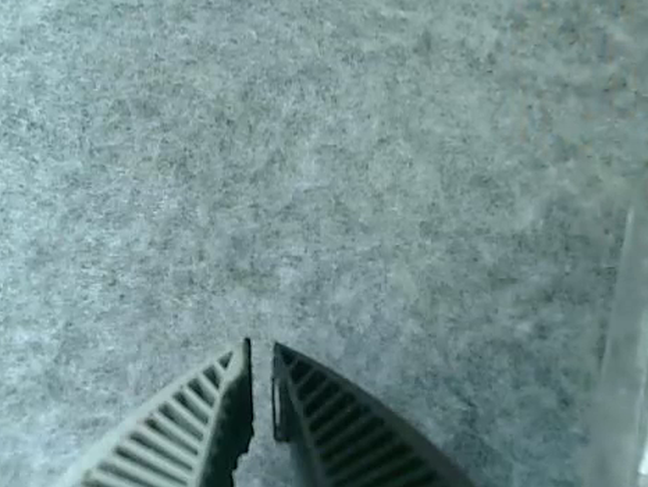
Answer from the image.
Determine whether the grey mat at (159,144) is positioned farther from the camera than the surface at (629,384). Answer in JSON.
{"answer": true}
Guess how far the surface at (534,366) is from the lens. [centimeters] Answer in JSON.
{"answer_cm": 15.9}
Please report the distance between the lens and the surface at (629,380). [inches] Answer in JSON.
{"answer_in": 5.9}
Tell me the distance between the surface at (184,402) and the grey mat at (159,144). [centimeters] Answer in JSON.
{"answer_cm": 9.7}
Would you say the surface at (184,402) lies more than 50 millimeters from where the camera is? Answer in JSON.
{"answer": true}
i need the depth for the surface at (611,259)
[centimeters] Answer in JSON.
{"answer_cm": 16.9}
